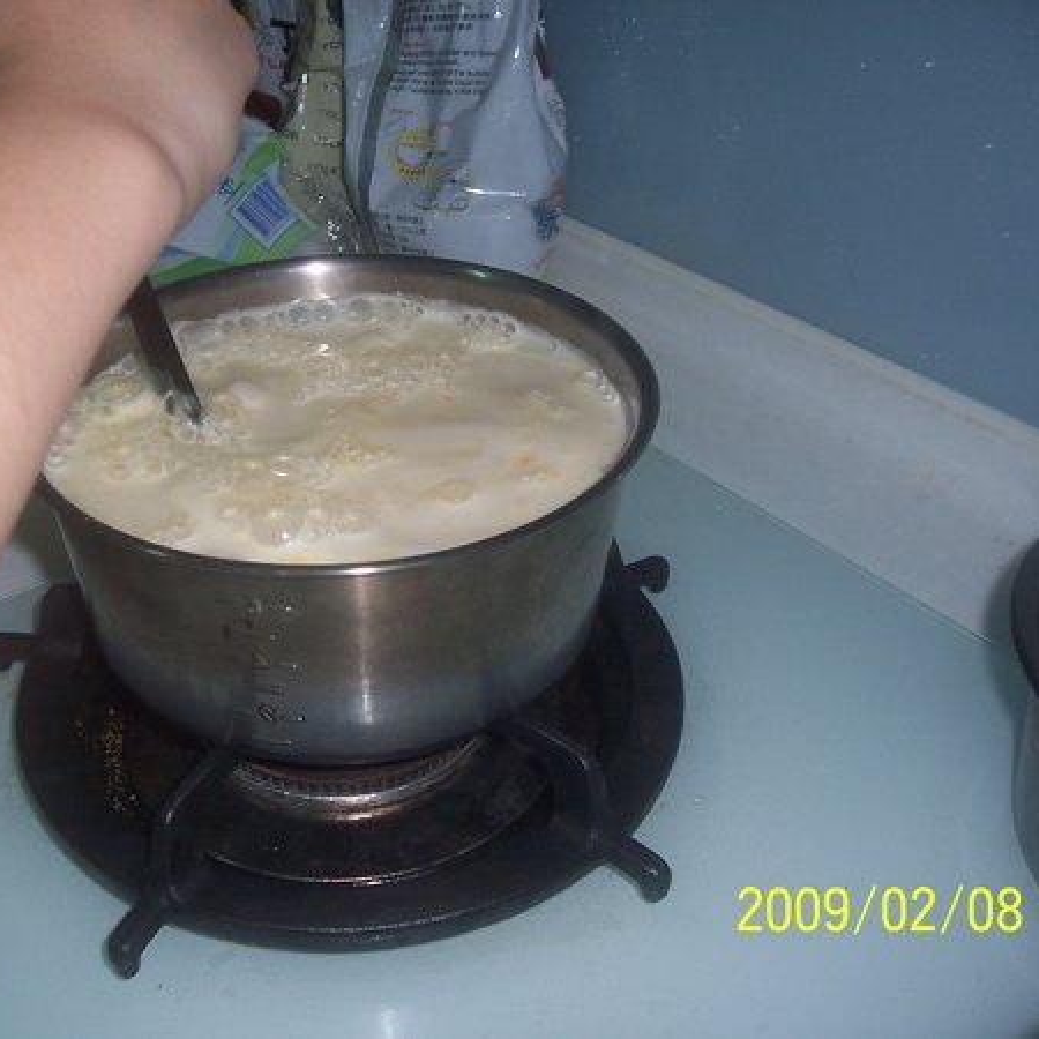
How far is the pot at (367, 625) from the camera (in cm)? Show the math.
Edge pixels: (38, 494), (620, 494)
True size ≈ 20.5 cm
Size in the image = 620 - 38 = 582 px
Focal length ≈ 1360 px
Distance from the camera = focal length * true size / size in the image = 1360 * 20.5 / 582 = 47.9 cm
